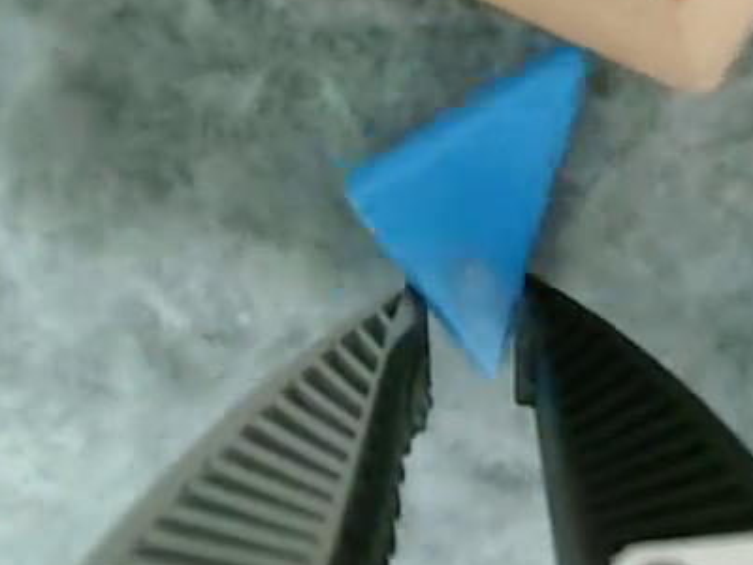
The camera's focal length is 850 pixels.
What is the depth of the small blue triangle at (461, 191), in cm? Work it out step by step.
Actual size ≈ 2.4 cm
Opposite edges: (362, 162), (544, 216)
Apparent size = √((544 - 362)² + (216 - 162)²) = 190 px
Distance = focal length × actual size / apparent size = 850 × 2.4 / 190 = 10.7 cm
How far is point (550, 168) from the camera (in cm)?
10.7
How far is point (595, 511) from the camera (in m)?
0.083
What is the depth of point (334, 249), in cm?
12.1
